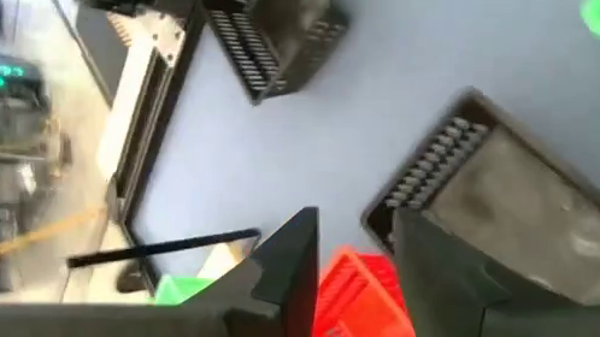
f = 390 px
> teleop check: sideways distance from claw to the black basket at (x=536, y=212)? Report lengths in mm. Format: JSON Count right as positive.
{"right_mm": 119}
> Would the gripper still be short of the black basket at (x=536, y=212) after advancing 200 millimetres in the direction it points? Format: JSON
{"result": false}
